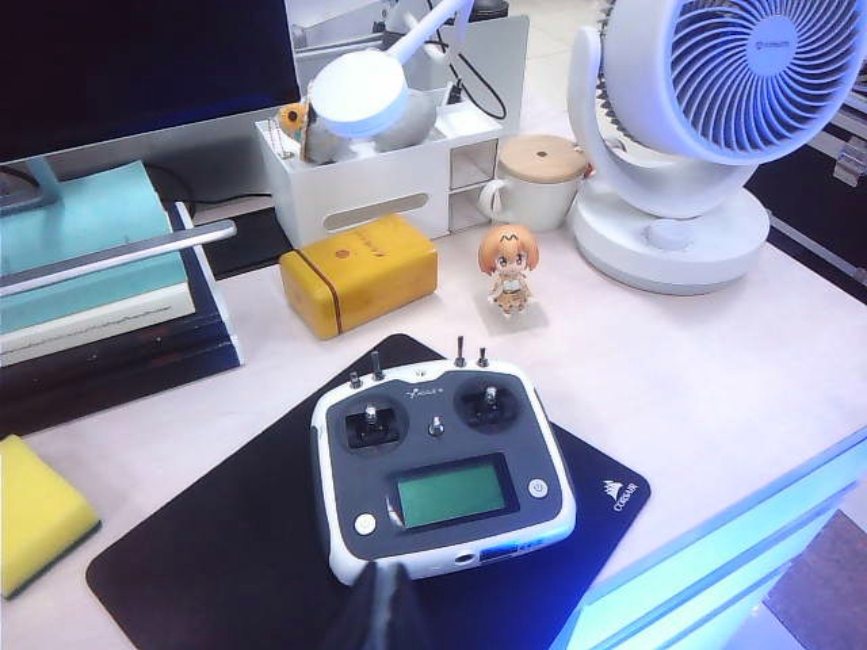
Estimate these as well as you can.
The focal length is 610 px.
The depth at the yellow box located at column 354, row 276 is 57.0 centimeters.
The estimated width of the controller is 17.1 centimeters.
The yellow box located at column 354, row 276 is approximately 9.0 centimeters in width.
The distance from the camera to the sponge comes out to 41.9 centimeters.
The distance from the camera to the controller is 42.1 centimeters.
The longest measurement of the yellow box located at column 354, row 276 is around 15.4 centimeters.
